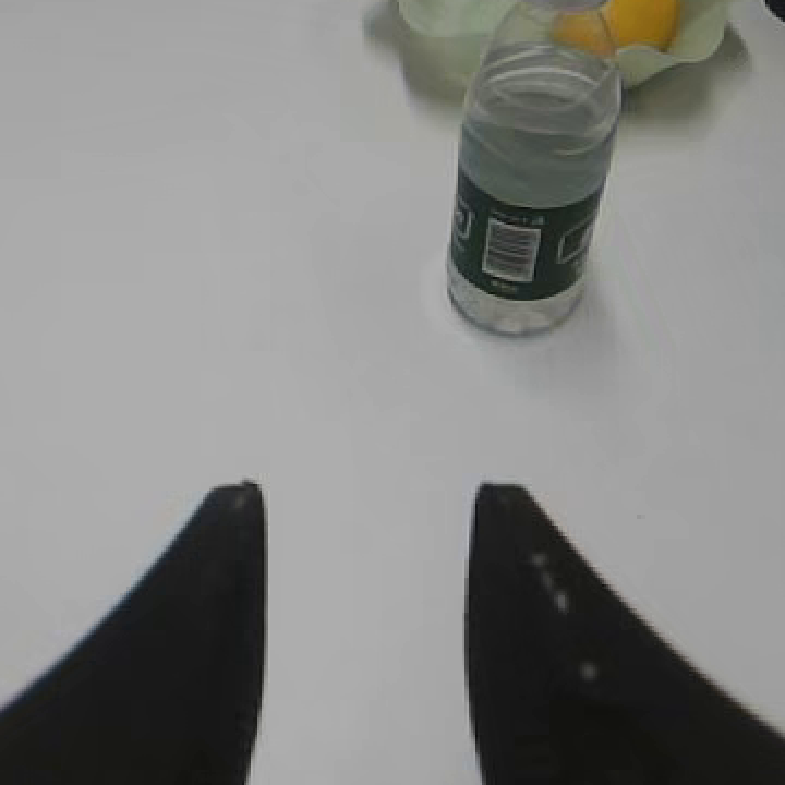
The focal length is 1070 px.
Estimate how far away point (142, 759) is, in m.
0.069
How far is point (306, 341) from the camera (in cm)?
46.0
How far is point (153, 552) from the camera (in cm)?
39.1
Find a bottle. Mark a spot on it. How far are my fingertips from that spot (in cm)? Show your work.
Where the fingertips would meet: pixel (360, 559), depth ≈ 12.0 cm
Bottle: pixel (546, 88), depth ≈ 38.0 cm
Ahead = object depth − fingertip depth = 38.0 − 12.0 = 26.0 cm
Right of the fingertips ≈ 7.1 cm
Down from the fingertips ≈ -9.9 cm
Total distance = √(ahead² + right² + down²) = √(26.0² + 7.1² + (-9.9)²) = 28.7 cm
